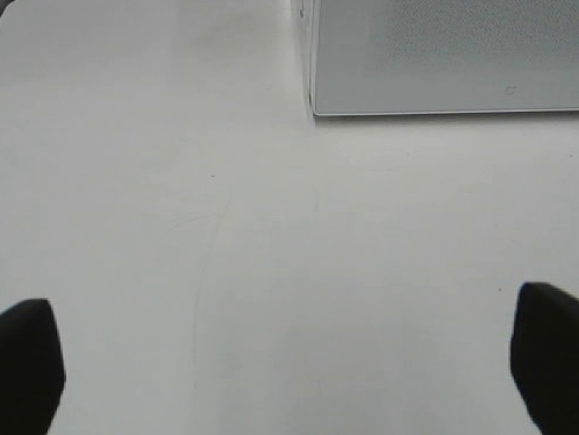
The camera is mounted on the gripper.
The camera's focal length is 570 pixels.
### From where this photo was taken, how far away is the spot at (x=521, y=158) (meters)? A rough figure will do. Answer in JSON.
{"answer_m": 0.51}

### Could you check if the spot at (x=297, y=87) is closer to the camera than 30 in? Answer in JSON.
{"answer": true}

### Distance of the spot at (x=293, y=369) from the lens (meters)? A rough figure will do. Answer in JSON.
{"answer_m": 0.38}

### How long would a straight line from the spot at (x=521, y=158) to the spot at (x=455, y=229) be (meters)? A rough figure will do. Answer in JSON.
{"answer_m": 0.11}

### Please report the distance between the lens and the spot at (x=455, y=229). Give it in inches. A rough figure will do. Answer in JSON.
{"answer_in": 18}

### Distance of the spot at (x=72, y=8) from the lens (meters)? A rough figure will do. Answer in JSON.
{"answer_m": 0.67}

